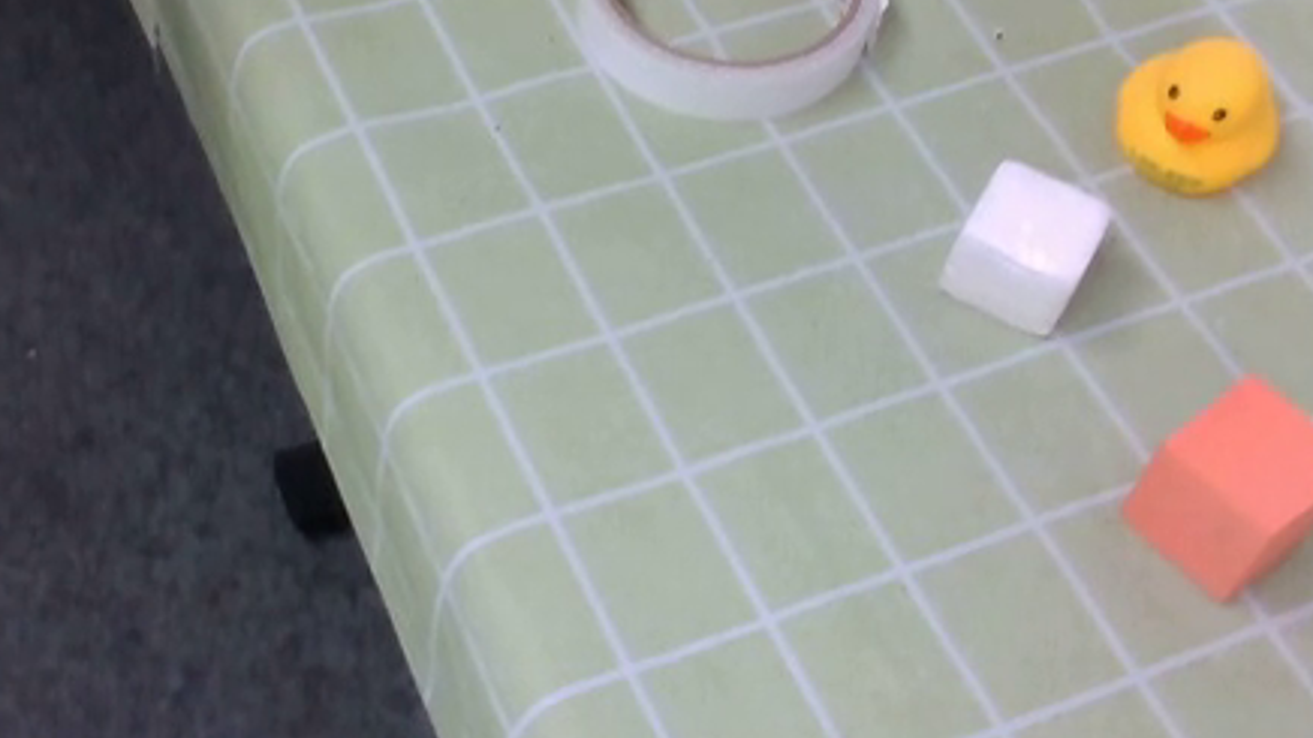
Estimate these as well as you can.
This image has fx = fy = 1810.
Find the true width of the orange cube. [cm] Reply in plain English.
5.0 centimeters or so.
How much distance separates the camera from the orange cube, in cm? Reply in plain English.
45.8 centimeters, roughly.
